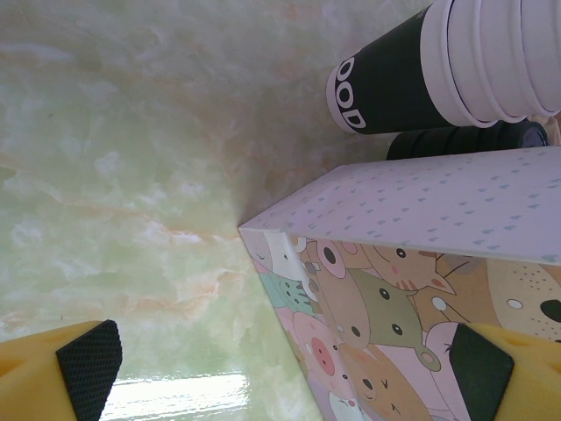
(1) Give me the range from the camera to point (x=314, y=229).
Solution: approximately 181 mm
(2) Give me the range from the camera to point (x=417, y=250).
Solution: approximately 129 mm
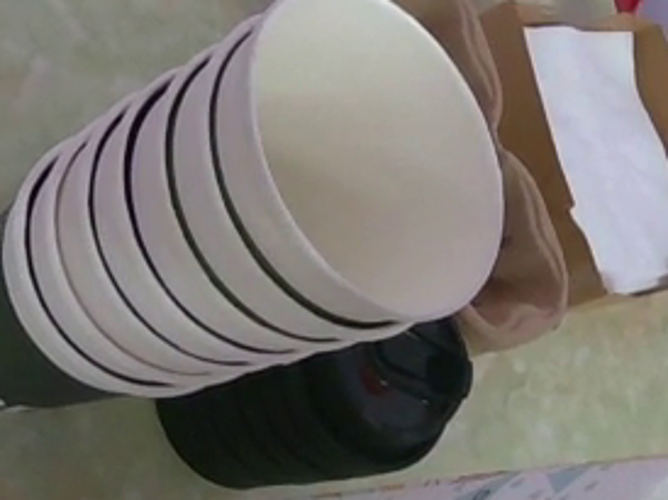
(3) Give me the range from the camera to point (x=347, y=367).
Solution: approximately 350 mm
(4) Give me the range from the camera to point (x=203, y=484).
Solution: approximately 424 mm
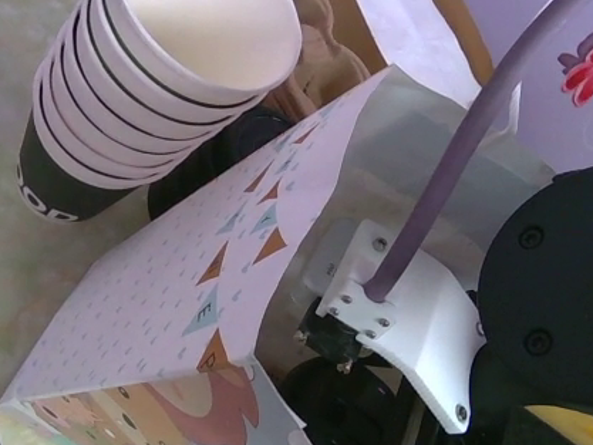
(5) Give me the range from the camera to point (x=118, y=400).
Solution: approximately 181 mm
(6) Give me the range from the camera to point (x=421, y=101).
Solution: approximately 162 mm
